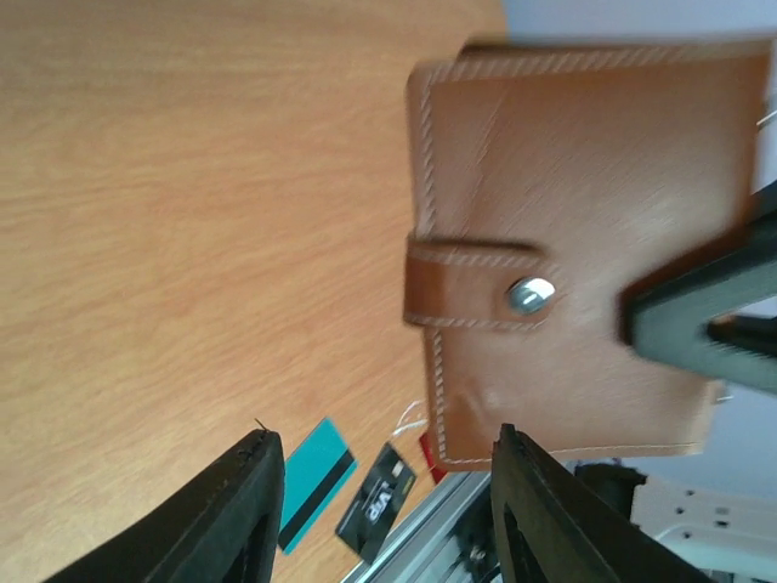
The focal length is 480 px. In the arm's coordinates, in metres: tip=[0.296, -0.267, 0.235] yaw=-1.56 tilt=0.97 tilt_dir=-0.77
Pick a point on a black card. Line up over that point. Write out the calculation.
Black card: pixel (366, 525)
Where the gripper would land: (84, 398)
Offset right in the image ≈ 0.213 m
Offset up in the image ≈ -0.107 m
Image right, in the arm's axes = (cos(yaw), sin(yaw)) = (cos(-1.56), sin(-1.56)) = (0.011, -1.000)
Image up, in the arm's axes = (-sin(yaw), cos(yaw)) = (1.000, 0.011)
Move = offset right * image right + offset up * image up = 0.213 * (0.011, -1.000) + (-0.107) * (1.000, 0.011) = (-0.105, -0.214) m
Target = tip + move = (0.296, -0.267) + (-0.105, -0.214) = (0.191, -0.481) m
Distance to move = sqrt((-0.105)^2 + (-0.214)^2) = 0.238 m
Already lined up (within 0.02 m)? 0.238 >= 0.02, so no
